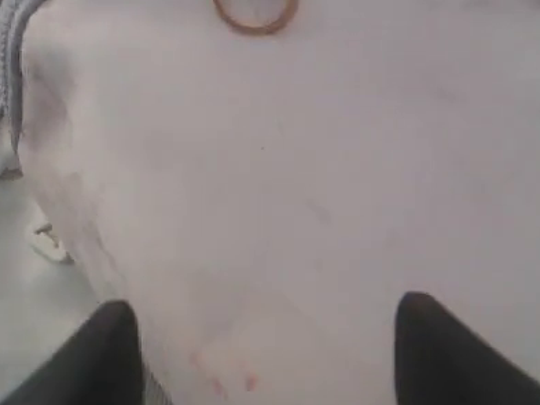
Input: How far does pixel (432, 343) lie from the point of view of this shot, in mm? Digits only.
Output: 99
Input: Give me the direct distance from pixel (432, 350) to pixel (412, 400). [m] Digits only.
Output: 0.018
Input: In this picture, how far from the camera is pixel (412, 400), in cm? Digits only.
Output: 11.2
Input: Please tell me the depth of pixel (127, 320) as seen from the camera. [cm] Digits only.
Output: 11.0
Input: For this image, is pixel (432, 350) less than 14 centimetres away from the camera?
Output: yes
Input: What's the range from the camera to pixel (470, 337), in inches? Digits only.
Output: 4.0
